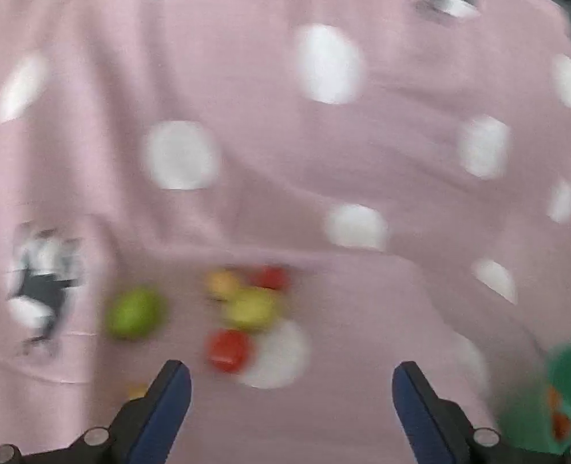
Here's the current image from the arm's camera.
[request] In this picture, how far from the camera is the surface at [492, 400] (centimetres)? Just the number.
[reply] 25.2
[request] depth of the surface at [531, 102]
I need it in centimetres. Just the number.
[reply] 30.9
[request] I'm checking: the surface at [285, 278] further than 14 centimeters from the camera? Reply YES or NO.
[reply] YES.
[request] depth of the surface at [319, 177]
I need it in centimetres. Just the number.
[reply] 35.1
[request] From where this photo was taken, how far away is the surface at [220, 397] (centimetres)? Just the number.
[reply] 21.3
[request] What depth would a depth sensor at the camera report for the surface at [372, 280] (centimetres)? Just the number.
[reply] 30.9
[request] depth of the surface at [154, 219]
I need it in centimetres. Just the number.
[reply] 27.0
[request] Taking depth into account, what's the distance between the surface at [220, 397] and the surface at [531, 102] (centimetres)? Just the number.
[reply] 42.7
